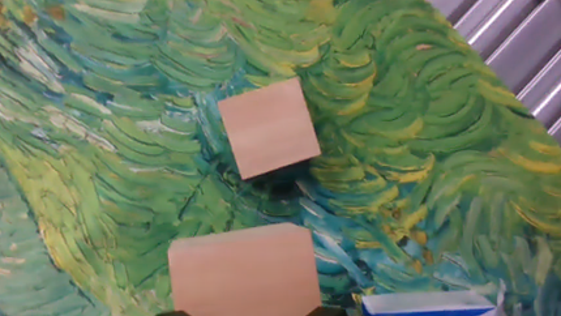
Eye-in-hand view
What depth would a depth sensor at the camera report for the spot at pixel x=385, y=226? Roughly is fine.
Answer: I'd estimate 487 mm.
What depth would a depth sensor at the camera report for the spot at pixel x=123, y=256? Roughly is fine.
Answer: I'd estimate 467 mm.
What depth would a depth sensor at the camera report for the spot at pixel x=448, y=72? Roughly is fine.
Answer: I'd estimate 486 mm.
What depth would a depth sensor at the camera report for the spot at pixel x=127, y=42? Roughly is fine.
Answer: I'd estimate 459 mm.
